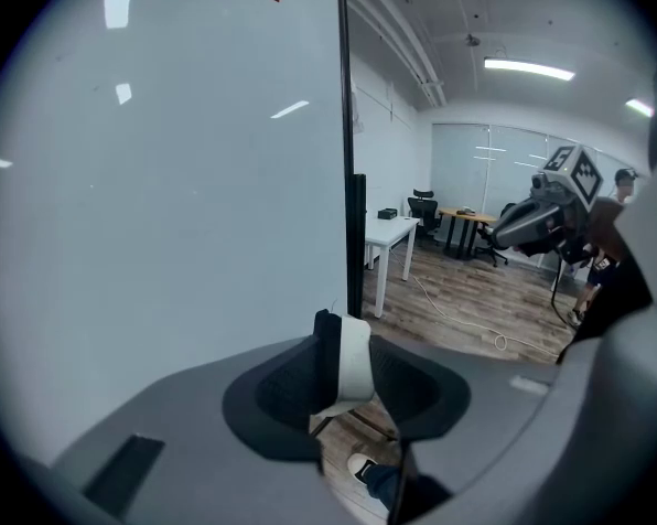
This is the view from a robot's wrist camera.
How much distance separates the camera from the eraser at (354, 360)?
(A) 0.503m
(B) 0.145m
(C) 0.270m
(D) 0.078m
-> (D)
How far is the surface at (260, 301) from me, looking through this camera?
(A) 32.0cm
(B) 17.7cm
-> (B)
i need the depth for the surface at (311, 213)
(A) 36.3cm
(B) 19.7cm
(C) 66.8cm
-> (B)
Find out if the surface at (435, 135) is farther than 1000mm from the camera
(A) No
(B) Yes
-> (B)
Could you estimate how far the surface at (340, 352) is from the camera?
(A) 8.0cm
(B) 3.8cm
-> (A)
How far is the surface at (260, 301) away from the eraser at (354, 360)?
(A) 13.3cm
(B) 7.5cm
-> (A)
